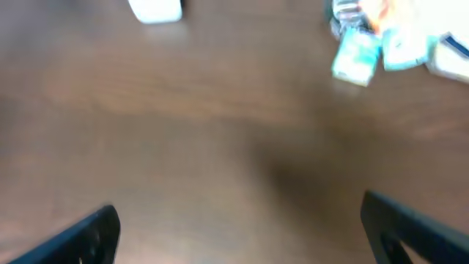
Prompt: From this photo, how wide is the teal packet @ 355,61? Use a full sentence.
Response: Edge to edge, the teal packet @ 355,61 spans 53 mm.

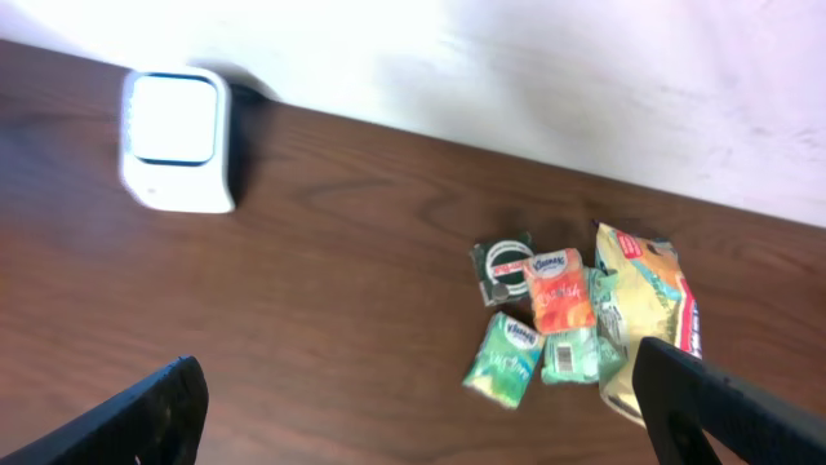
Prompt: From this photo, how wide is the orange packet @ 551,270? Use a full sentence.
Response: Edge to edge, the orange packet @ 551,270 spans 51 mm.

